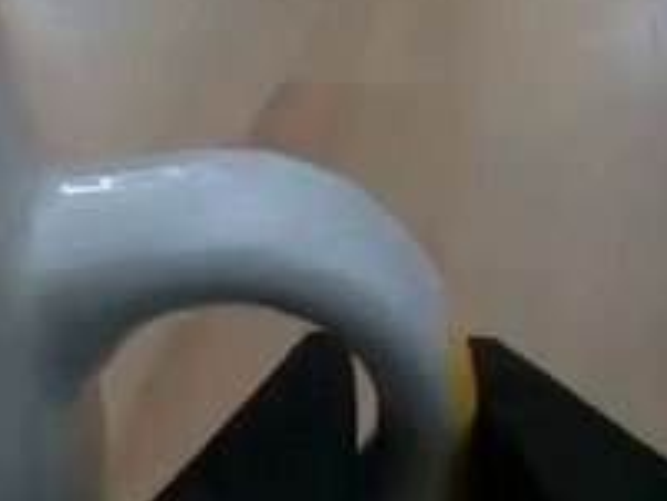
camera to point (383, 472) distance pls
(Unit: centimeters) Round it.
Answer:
9
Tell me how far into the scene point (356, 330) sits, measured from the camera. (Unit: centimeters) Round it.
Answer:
9
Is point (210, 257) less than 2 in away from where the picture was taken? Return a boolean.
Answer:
False
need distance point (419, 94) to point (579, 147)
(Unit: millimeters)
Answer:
40
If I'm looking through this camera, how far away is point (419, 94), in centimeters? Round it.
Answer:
25
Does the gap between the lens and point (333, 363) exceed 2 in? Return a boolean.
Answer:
True
